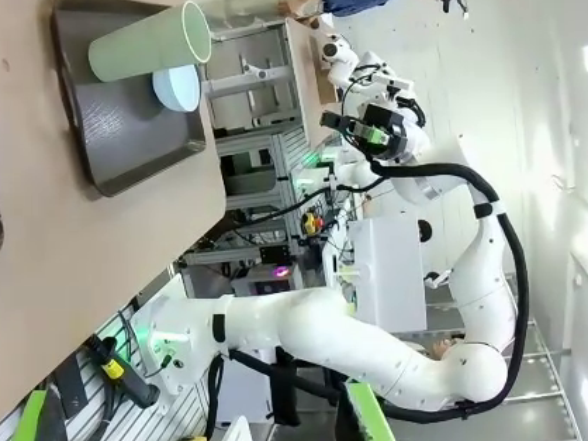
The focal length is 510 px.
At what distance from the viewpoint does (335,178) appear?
9.076 feet

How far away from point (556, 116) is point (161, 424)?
4.388m

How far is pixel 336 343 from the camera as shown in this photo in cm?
91.7

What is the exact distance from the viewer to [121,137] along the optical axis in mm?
731

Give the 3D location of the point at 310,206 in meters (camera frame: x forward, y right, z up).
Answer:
(2.686, 0.087, 0.075)

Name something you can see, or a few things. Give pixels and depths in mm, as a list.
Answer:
- pale green tumbler (152,44): 624 mm
- light blue bowl (176,90): 813 mm

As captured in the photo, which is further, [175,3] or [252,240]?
[252,240]

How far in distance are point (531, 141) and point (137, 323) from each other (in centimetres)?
461.8

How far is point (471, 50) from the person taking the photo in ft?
14.399

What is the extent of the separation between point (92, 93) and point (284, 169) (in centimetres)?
193.2

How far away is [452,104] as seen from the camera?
4641mm

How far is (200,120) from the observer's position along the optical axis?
3.241 feet

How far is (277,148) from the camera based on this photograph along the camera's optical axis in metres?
2.610

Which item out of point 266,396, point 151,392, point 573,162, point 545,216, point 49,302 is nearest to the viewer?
point 49,302

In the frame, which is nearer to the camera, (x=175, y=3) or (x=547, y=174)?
(x=175, y=3)

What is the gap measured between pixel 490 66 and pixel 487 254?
159.30 inches

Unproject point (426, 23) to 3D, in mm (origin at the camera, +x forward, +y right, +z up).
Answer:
(4341, 1236, 1791)

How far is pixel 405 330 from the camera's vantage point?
271.1 centimetres
